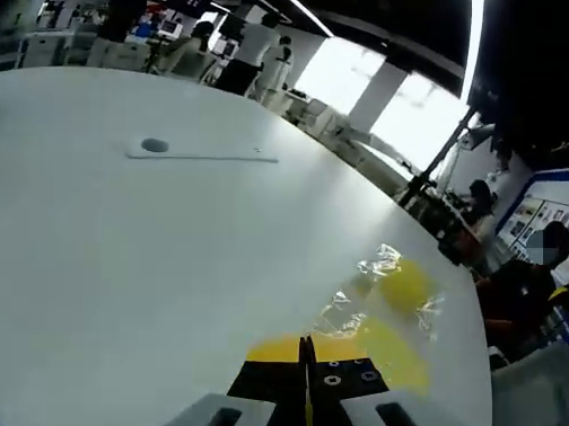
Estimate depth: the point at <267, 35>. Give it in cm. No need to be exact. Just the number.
203

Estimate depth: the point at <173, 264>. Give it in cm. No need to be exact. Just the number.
17

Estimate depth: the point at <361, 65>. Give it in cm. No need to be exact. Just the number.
440

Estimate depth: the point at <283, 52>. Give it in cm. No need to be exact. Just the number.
293

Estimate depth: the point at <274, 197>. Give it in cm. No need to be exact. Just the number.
34

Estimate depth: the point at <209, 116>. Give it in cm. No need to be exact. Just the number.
51

